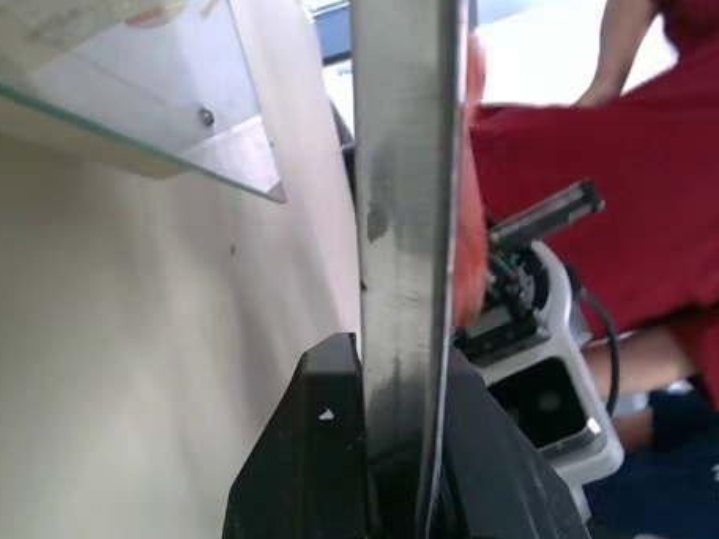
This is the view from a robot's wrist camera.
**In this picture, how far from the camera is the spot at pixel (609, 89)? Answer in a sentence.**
The distance from the camera to the spot at pixel (609, 89) comes out to 950 mm.

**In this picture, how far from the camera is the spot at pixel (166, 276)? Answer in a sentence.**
The distance from the camera to the spot at pixel (166, 276) comes out to 246 mm.

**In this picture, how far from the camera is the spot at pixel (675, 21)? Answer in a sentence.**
The distance from the camera to the spot at pixel (675, 21) comes out to 935 mm.

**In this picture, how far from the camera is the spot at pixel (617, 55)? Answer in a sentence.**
The distance from the camera to the spot at pixel (617, 55) comes out to 950 mm.

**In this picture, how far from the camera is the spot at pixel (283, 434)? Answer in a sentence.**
The distance from the camera to the spot at pixel (283, 434) comes out to 71 mm.

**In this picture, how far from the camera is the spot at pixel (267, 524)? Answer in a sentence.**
The distance from the camera to the spot at pixel (267, 524) comes out to 60 mm.

